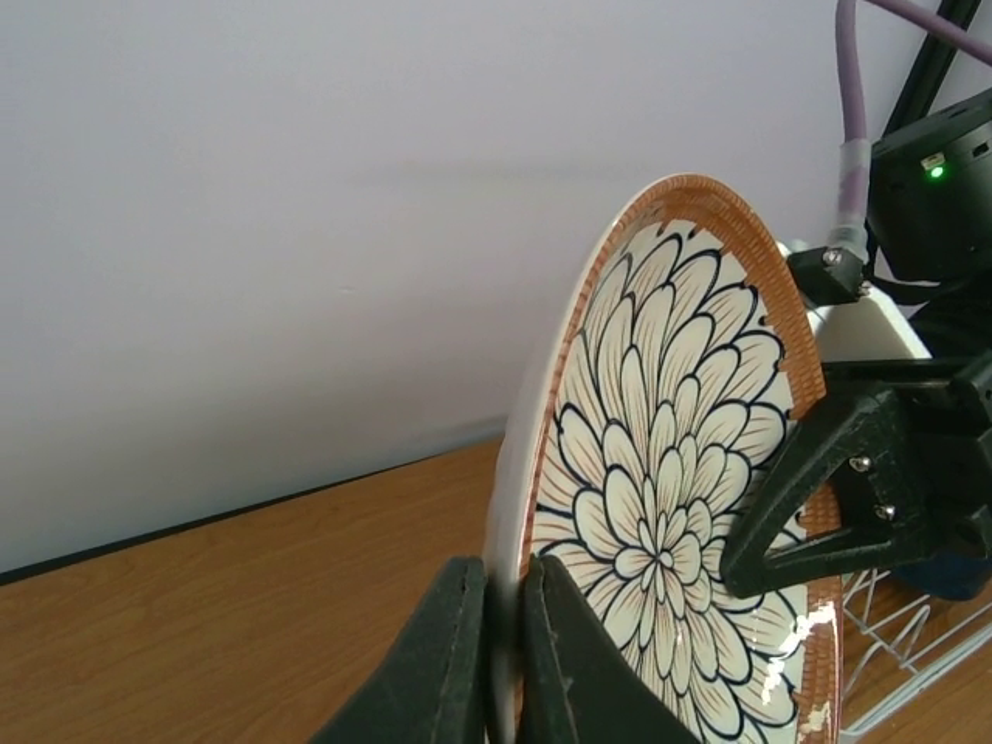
The fingertips would come level with the floral plate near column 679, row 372 after a forward move of 9.6 cm.
Measured sideways from the fingers, the position of the floral plate is 5.5 cm to the right.
